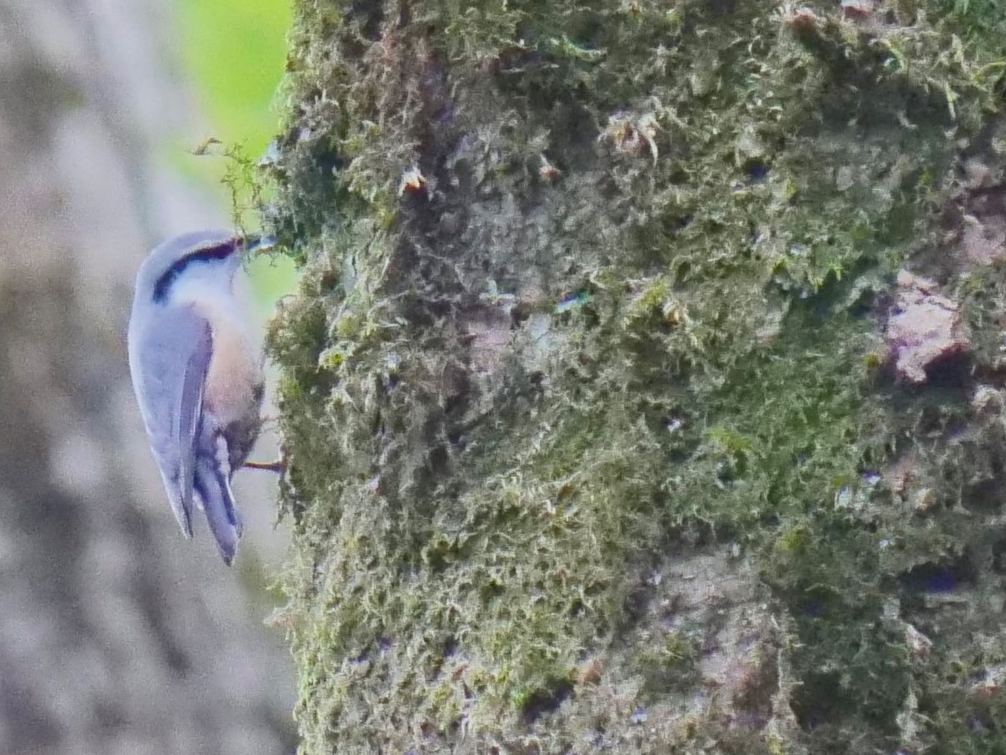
Query: What's the camera depth reading for the bird? Measure in cm.
Result: 60.7 centimeters
Query: open gripper how much for the bird? Measure in cm.
Result: 4.7 centimeters
